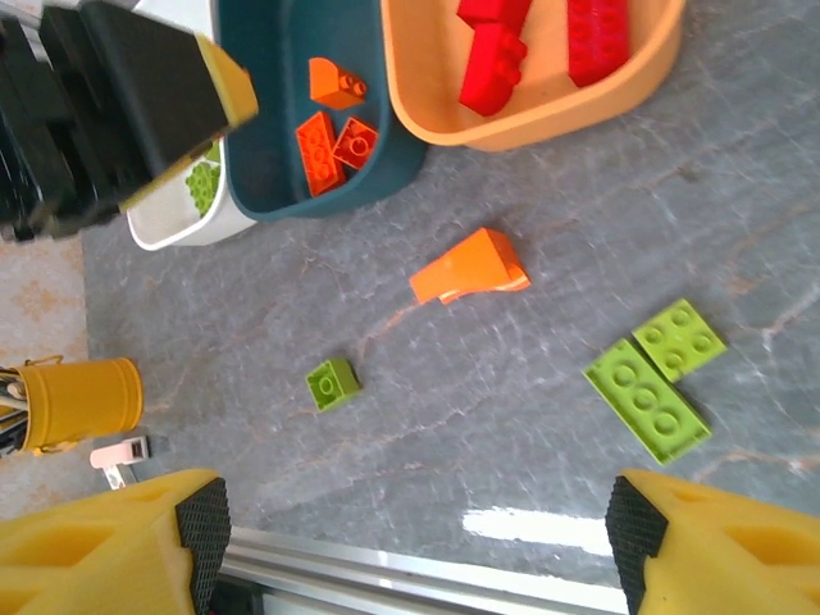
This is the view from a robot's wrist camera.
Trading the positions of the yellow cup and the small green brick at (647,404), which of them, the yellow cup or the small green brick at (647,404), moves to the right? the yellow cup
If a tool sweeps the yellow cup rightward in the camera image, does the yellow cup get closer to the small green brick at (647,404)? yes
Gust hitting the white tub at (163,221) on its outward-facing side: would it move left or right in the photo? right
